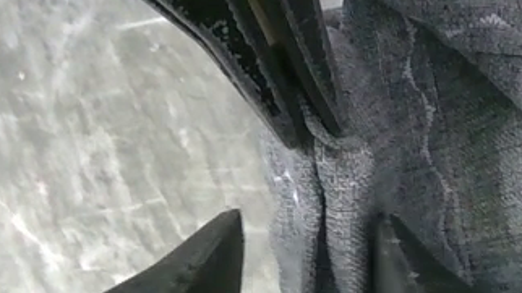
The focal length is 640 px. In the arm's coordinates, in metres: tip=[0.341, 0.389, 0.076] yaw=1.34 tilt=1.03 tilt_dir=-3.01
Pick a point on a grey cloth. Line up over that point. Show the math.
Grey cloth: pixel (498, 65)
Going straight down, the gripper lands at: (305, 229)
Gap right in the image ≈ 0.038 m
Gap up in the image ≈ 0.040 m
Image right, in the arm's axes = (cos(yaw), sin(yaw)) = (cos(1.34), sin(1.34)) = (0.229, 0.973)
Image up, in the arm's axes = (-sin(yaw), cos(yaw)) = (-0.973, 0.229)
Move = gap right * image right + gap up * image up = 0.038 * (0.229, 0.973) + 0.040 * (-0.973, 0.229) = (-0.030, 0.046) m
Goal = tip + move = (0.341, 0.389) + (-0.030, 0.046) = (0.311, 0.435) m
Length of the move = sqrt((-0.030)^2 + 0.046^2) = 0.055 m
Lined up before moving (within 0.02 m)? 0.055 >= 0.02, so no
